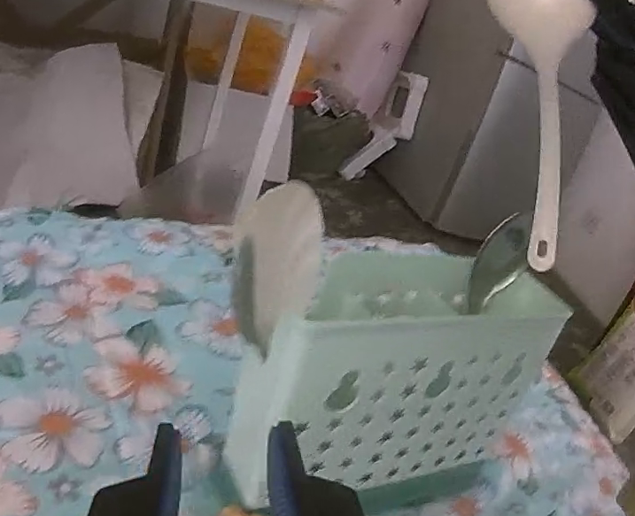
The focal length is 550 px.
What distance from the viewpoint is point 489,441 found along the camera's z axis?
334 mm

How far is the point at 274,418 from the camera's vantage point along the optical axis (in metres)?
0.238

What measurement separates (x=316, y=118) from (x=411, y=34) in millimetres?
624

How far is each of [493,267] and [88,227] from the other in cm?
33.9

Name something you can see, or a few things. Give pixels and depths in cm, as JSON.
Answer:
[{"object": "white plastic ladle", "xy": [540, 10], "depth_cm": 21.6}, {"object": "pale spatula", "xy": [279, 258], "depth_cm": 25.0}, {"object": "metal spoon", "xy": [496, 262], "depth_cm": 31.9}]

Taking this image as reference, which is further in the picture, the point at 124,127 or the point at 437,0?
the point at 437,0

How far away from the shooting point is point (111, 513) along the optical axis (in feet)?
0.268

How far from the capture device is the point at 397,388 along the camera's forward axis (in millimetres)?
257

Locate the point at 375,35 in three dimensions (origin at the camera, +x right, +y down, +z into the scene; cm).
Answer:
(26.2, -89.5, 207.7)

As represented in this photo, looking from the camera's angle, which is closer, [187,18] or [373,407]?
[373,407]

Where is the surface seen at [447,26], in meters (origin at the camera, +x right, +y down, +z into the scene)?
(0.551, -0.929, 2.019)

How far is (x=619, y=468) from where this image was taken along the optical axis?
1.476 ft

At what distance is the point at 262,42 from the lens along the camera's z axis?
1.939m

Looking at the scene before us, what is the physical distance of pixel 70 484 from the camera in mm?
242

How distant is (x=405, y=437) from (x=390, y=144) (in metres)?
2.059

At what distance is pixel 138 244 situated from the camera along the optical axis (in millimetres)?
465

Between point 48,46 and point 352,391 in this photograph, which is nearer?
point 352,391

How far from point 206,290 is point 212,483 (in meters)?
0.187
